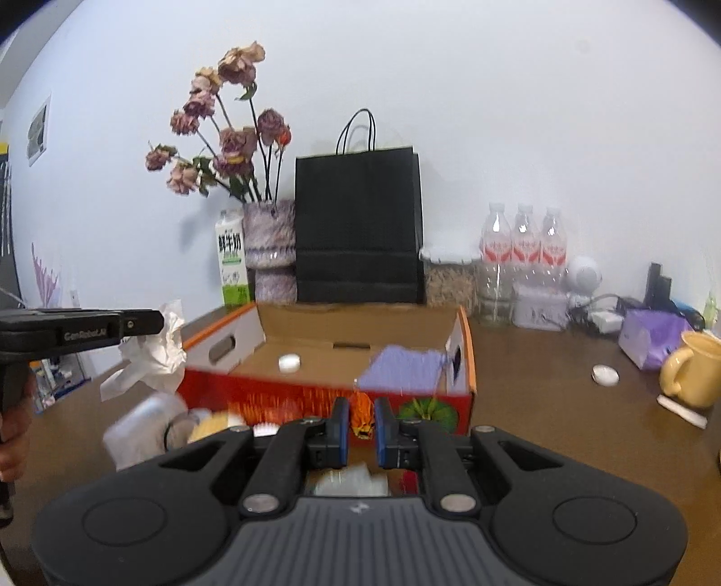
1. How far is point 354,76 from where the picture was taken?
[A] 617 millimetres
[B] 1198 millimetres
[A]
2. Give the depth of point 317,413 relative to the camera.
[A] 159 millimetres
[B] 84 millimetres
[C] 301 millimetres
[C]
3. How far into the scene is point 379,248, counting from the camera?
[A] 1056 millimetres
[B] 634 millimetres
[C] 381 millimetres
[D] 229 millimetres
[B]
4. Is point 121,303 nearer the camera than point 151,443, or is it the reverse?
[A] point 151,443
[B] point 121,303
[A]
5. the depth at point 78,377?
[A] 1378 millimetres
[B] 13241 millimetres
[C] 6228 millimetres
[D] 2930 millimetres
[A]
6. What's the depth of point 311,73 in this frame?
[A] 339 millimetres
[B] 637 millimetres
[B]
